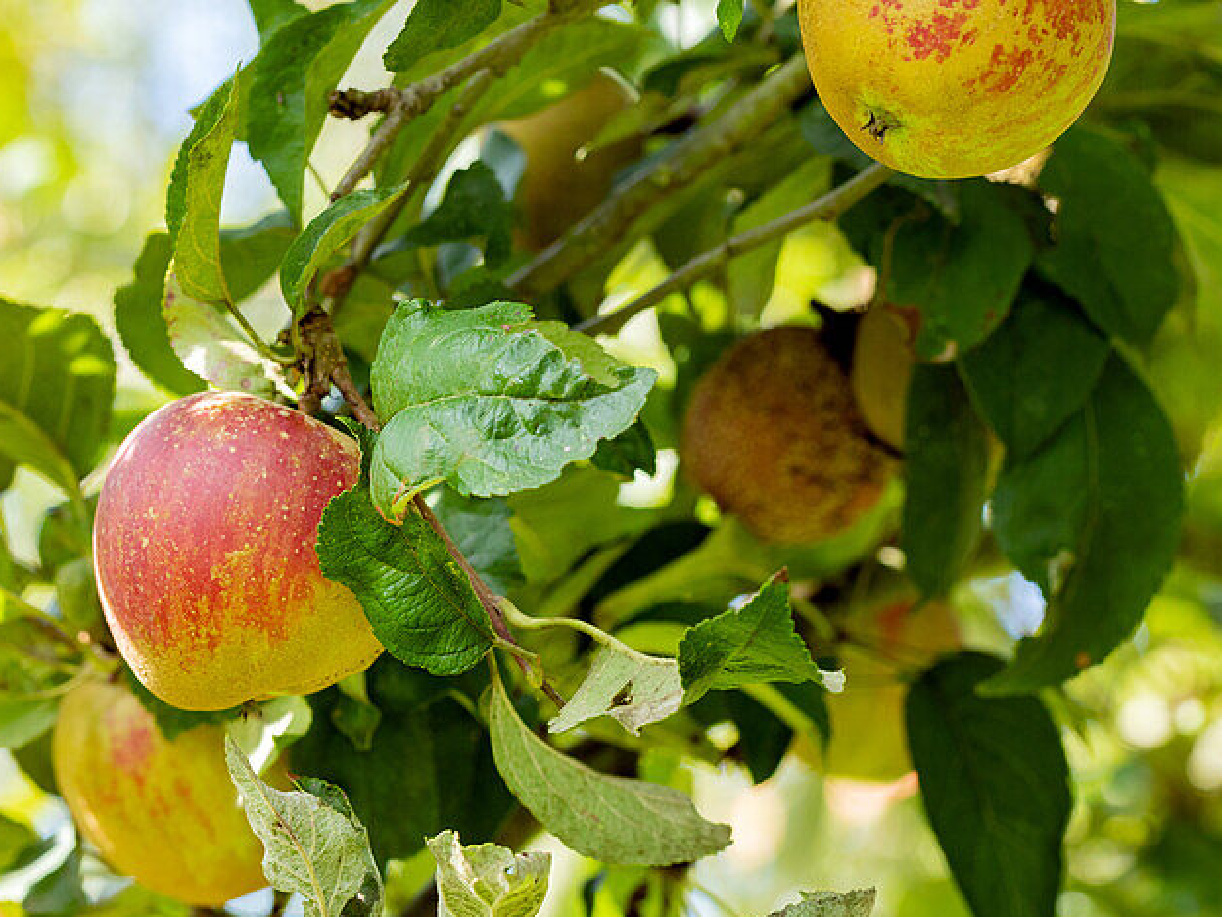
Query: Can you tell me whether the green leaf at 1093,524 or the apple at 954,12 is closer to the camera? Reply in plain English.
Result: The apple, by the look of it.
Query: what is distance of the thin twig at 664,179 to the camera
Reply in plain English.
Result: 73.4 cm, roughly.
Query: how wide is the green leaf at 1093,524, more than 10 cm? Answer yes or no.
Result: no
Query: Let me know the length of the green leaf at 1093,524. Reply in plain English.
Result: Roughly 8.5 cm.
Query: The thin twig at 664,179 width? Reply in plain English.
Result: I'd say 0.8 cm.
